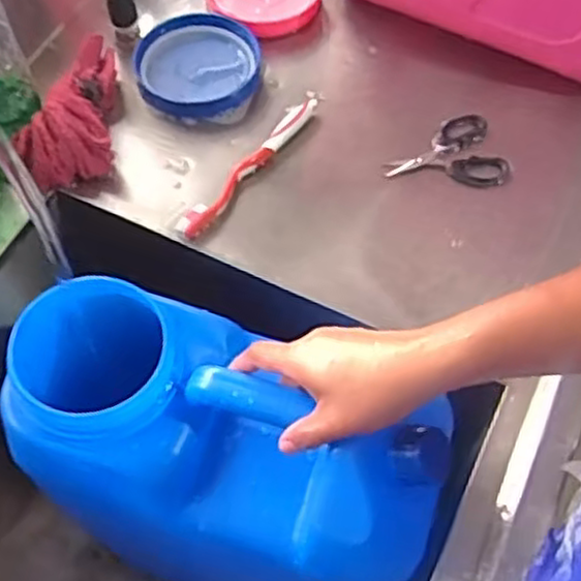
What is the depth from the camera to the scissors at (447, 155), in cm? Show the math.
Edge pixels: (386, 164), (507, 177)
Real size across the view ≈ 11.2 cm
Apparent size = √((507 − 386)² + (177 − 164)²) = 122 px
Focal length ≈ 760 px
Distance from the camera = focal length × real size / apparent size = 760 × 11.2 / 122 = 69.8 cm
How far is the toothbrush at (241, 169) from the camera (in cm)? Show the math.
Edge pixels: (317, 96), (181, 236)
Real size across the view ≈ 17.7 cm
Apparent size = √((317 − 181)² + (236 − 96)²) = 195 px
Distance from the camera = focal length × real size / apparent size = 760 × 17.7 / 195 = 69.0 cm
